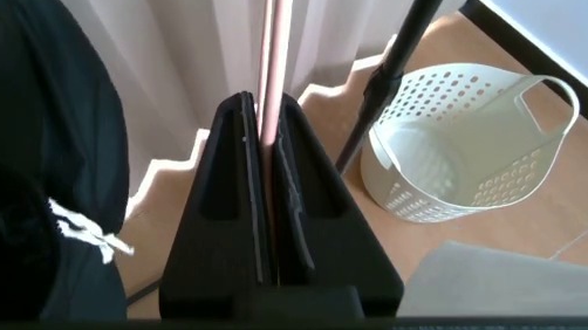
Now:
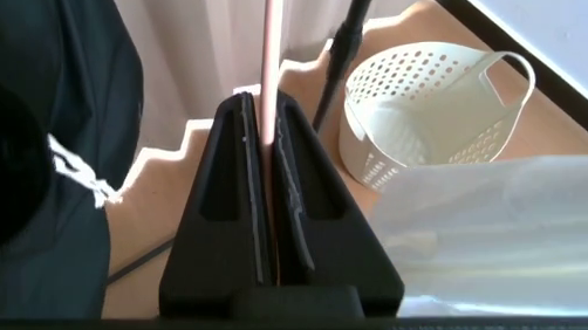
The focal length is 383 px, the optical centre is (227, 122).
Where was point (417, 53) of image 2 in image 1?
[446, 74]
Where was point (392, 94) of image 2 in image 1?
[418, 114]
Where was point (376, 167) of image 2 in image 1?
[402, 196]
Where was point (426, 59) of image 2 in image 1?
[456, 80]
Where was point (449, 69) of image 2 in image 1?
[480, 91]
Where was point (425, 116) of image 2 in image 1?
[453, 138]
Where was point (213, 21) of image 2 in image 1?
[232, 38]
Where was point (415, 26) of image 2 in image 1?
[441, 41]
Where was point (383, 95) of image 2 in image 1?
[407, 115]
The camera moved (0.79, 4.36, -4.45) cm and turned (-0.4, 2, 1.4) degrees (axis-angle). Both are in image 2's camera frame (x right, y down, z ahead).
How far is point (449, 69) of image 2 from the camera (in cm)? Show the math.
In image 1: (480, 91)
Lens distortion: small
Without the rotation = (480, 91) rotated by (0.4, -2, -1.4) degrees = (461, 83)
Disparity in y = 83 − 69 = 14 px
Pixels from centre = 83 − 122 = -39 px
Depth = (focal length × move down − pixels from centre × move ahead) ÷ disparity = (383 × 4.36 − (-39) × (-4.45)) ÷ 14 = (1669.88 − 173.55) ÷ 14 = 1496.33 ÷ 14 = 106.9 cm
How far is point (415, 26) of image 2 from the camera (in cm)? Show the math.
In image 1: (441, 41)
Lens distortion: small
Without the rotation = (441, 41) rotated by (0.4, -2, -1.4) degrees = (422, 35)
Disparity in y = 35 − 26 = 9 px, too small to triangulate
Depth by eye ≈ 139.3 cm
